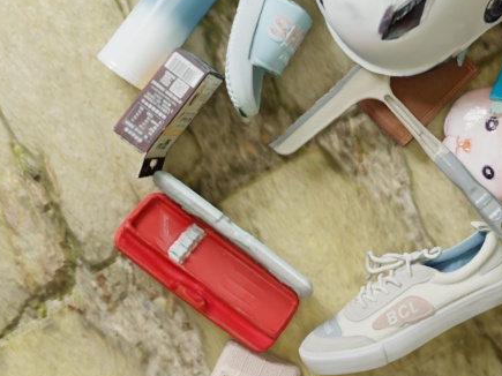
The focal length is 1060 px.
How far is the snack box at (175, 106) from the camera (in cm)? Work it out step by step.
Edges: (215, 70), (138, 176)
Physical size ≈ 13.3 cm
Apparent size = √((215 − 138)² + (176 − 70)²) = 131 px
Depth = focal length × physical size ÷ apparent size = 1060 × 13.3 ÷ 131 = 107.6 cm
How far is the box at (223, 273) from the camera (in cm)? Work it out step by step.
Edges: (135, 206), (289, 322)
Physical size ≈ 19.6 cm
Apparent size = √((289 − 135)² + (322 − 206)²) = 193 px
Depth = focal length × physical size ÷ apparent size = 1060 × 19.6 ÷ 193 = 107.6 cm
